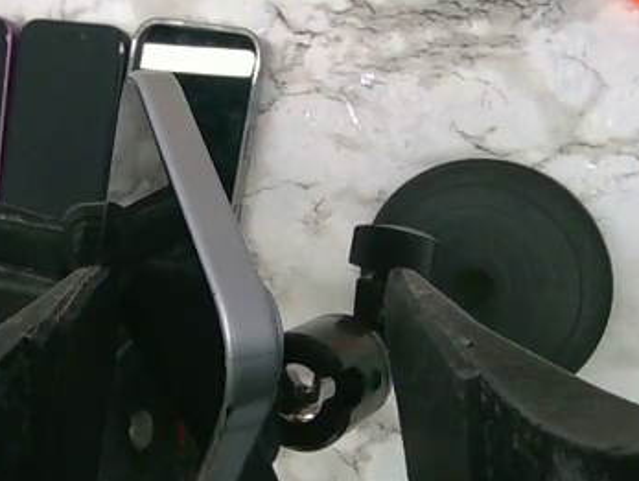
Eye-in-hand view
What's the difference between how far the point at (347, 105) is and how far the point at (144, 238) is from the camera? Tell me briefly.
Around 19.6 cm, I think.
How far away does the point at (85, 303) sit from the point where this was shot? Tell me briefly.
I'd estimate 11.9 cm.
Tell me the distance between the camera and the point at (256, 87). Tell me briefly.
Somewhere near 36.9 cm.
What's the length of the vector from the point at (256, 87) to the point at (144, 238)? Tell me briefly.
21.7 cm
